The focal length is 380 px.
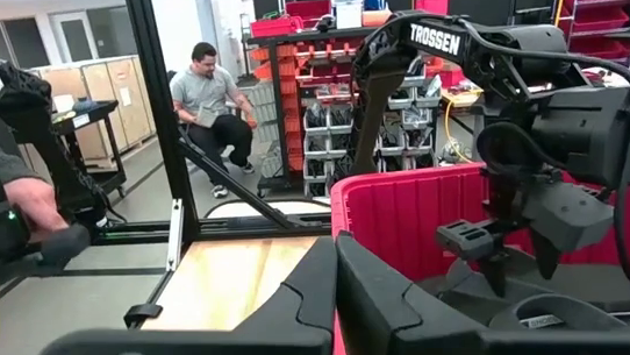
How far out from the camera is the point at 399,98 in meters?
2.230

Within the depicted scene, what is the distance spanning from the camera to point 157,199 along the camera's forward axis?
299.7 centimetres

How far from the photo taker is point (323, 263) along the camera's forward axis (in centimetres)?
8.3

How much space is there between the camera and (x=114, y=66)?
3569 mm

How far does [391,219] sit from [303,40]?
196.9 cm

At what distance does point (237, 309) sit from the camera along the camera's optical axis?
1.994ft

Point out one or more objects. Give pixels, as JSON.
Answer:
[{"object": "person", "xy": [207, 98]}]

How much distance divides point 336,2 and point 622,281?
2.053m

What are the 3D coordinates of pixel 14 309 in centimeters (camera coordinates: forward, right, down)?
(194.3, -166.3, 72.6)

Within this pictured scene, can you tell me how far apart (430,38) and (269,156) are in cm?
256.0

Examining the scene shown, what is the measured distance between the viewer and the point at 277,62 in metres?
2.497

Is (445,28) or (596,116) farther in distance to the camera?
(445,28)

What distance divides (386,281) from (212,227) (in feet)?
2.671

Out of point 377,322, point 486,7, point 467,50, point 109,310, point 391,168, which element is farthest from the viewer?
point 486,7

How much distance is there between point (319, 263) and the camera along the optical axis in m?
0.083

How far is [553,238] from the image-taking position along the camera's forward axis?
348 millimetres

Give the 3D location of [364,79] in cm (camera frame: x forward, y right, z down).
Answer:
(60.6, 7.8, -15.6)

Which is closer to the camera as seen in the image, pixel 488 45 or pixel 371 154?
pixel 488 45
